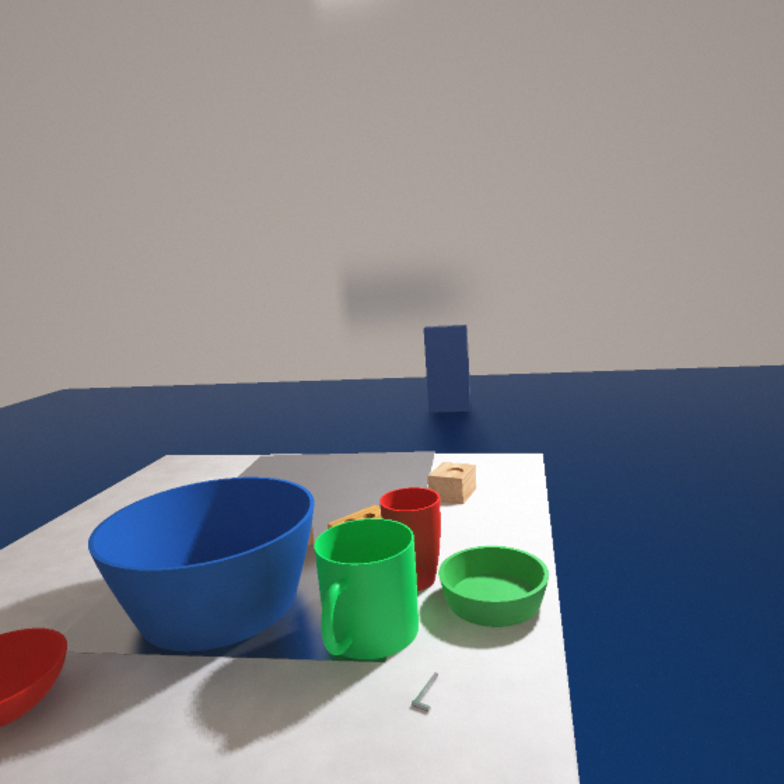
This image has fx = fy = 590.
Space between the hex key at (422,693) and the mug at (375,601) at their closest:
0.046 m
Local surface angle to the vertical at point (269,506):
16°
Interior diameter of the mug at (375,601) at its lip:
0.092 m
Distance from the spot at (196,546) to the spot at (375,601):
0.299 m
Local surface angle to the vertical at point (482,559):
15°
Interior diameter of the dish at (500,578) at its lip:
0.105 m
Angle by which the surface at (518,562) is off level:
76°
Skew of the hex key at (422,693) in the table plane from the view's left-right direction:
59°
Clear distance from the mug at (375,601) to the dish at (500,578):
0.029 m
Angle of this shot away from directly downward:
78°
